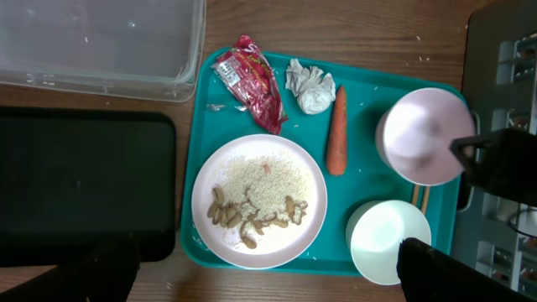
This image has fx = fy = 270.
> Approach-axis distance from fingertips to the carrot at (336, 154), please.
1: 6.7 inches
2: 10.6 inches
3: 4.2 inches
2
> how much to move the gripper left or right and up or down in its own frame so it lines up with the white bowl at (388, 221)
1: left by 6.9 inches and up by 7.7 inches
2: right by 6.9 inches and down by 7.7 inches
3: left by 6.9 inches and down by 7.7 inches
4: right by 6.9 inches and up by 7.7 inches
2
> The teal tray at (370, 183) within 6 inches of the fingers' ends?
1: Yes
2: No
2
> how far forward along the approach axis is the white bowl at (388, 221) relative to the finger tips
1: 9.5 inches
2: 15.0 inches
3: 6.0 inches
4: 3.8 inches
1
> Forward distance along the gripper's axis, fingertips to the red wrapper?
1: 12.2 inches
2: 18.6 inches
1
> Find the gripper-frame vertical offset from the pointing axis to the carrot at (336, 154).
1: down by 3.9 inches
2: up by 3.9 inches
1
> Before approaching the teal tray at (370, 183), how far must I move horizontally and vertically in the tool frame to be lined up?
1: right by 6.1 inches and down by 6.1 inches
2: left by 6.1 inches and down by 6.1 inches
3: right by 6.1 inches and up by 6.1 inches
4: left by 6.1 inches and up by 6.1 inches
1
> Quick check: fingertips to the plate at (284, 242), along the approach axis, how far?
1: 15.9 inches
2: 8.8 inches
2
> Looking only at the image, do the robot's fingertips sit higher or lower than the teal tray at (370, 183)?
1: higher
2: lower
2
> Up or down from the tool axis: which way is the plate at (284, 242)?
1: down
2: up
1
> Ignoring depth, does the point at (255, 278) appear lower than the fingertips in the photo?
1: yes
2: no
1
